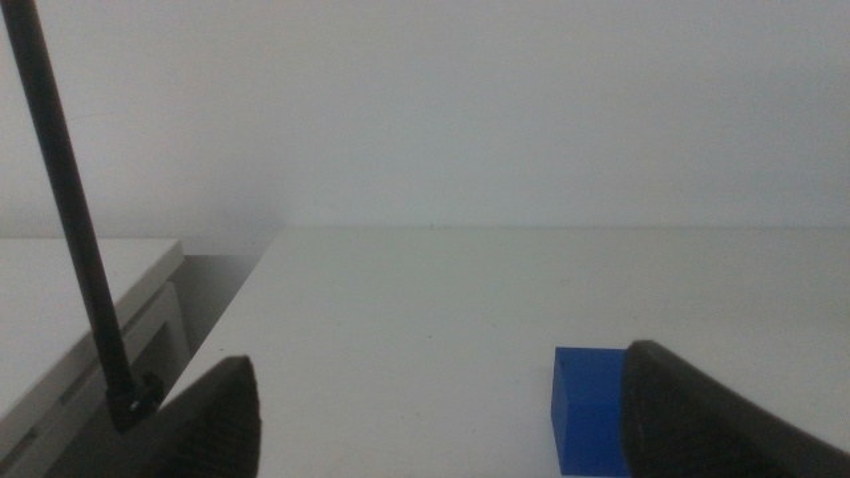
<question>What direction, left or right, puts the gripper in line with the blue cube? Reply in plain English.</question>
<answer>In the photo, the blue cube is found to the right of the gripper.</answer>
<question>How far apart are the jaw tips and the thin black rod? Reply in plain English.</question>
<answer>Measured from the fingertips, the thin black rod is 15.8 in away.</answer>
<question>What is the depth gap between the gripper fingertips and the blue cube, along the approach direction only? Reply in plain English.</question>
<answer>In the pointing direction, the distance still to close between the jaws and the blue cube is 7.2 in.</answer>
